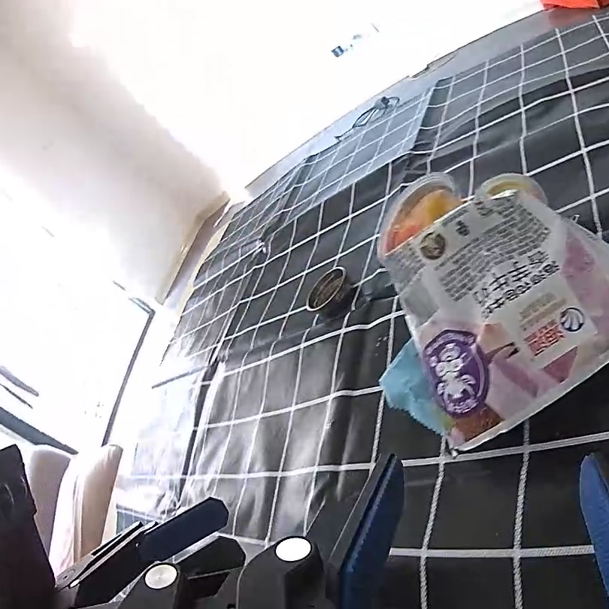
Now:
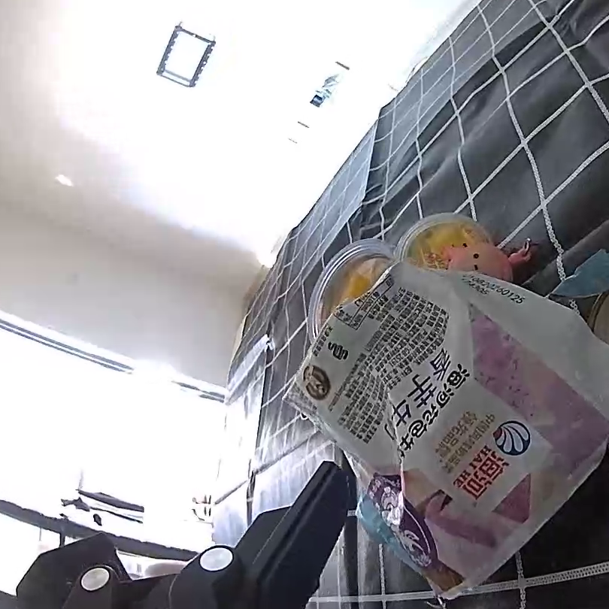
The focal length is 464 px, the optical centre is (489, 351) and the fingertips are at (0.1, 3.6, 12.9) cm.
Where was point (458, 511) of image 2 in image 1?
[519, 362]
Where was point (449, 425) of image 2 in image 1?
[535, 298]
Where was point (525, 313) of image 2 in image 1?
[598, 246]
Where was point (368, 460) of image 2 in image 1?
[450, 316]
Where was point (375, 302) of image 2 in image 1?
[505, 205]
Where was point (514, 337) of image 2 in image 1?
[592, 257]
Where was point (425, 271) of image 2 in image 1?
[539, 200]
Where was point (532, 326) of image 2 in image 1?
[602, 255]
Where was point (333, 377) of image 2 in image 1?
[449, 246]
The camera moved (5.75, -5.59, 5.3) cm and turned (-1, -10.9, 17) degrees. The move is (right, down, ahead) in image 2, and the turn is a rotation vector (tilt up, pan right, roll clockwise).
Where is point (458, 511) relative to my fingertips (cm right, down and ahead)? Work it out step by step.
In image 1: (519, 362)
Lens distortion: small
With the camera's turn undone = (519, 362) rotated by (1, 10.9, -17) degrees = (609, 331)
Shift in y = 331 - 511 = -180 px
Pixels from centre = 331 - 351 = -20 px
Depth = (focal length · move down - pixels from centre · move ahead) / shift = (464 · (-5.59) - (-20) · 5.3) / (-180) = (-2593.76 - (-106)) / (-180) = -2487.76 / (-180) = 13.8 cm
Right of the camera ≈ -0.9 cm
Down from the camera ≈ 5.0 cm
Offset = (right, down, depth) - fingertips = (-0.9, 5.0, 13.8) - (0.1, 3.6, 12.9) = (-1.0, 1.4, 0.9) cm
Between the fingers? maybe
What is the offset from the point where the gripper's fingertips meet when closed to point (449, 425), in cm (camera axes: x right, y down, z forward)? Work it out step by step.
In image 1: (535, 298)
Lens distortion: small
With the camera's turn undone = (535, 298) rotated by (1, 10.9, -17) degrees = (606, 263)
Shift in y = 263 - 425 = -162 px
Pixels from centre = 263 - 351 = -88 px
Depth = (focal length · move down - pixels from centre · move ahead) / shift = (464 · (-5.59) - (-88) · 5.3) / (-162) = (-2593.76 - (-466.4)) / (-162) = -2127.36 / (-162) = 13.1 cm
Right of the camera = (x - centre x) · depth / focal length = (449 - 489) · 13.1 / 464 = -1.1 cm
Down from the camera = (y - centre y) · depth / focal length = (425 - 351) · 13.1 / 464 = 2.1 cm
Offset = (right, down, depth) - fingertips = (-1.1, 2.1, 13.1) - (0.1, 3.6, 12.9) = (-1.2, -1.5, 0.2) cm
Between the fingers? maybe
